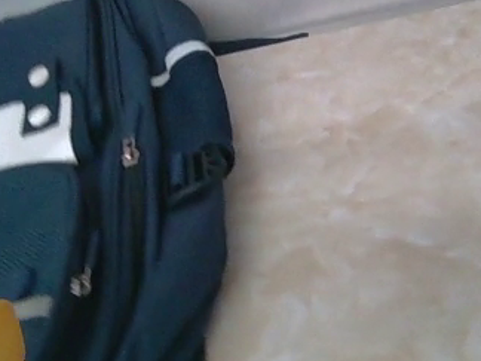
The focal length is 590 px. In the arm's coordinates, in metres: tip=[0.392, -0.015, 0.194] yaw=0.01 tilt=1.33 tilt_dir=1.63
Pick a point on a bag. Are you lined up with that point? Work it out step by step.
Bag: pixel (31, 155)
Spot straight below the gripper: below the image
Gap right in the image ≈ -0.184 m
Gap up in the image ≈ 0.194 m
Image right, in the arm's axes = (cos(yaw), sin(yaw)) = (cos(0.01), sin(0.01)) = (1.000, 0.010)
Image up, in the arm's axes = (-sin(yaw), cos(yaw)) = (-0.010, 1.000)
Move = gap right * image right + gap up * image up = -0.184 * (1.000, 0.010) + 0.194 * (-0.010, 1.000) = (-0.186, 0.192) m
New position = tip + move = (0.392, -0.015) + (-0.186, 0.192) = (0.206, 0.177) m
Length of the move = sqrt((-0.186)^2 + 0.192^2) = 0.267 m
Lined up (within 0.02 m)? 0.267 >= 0.02, so no
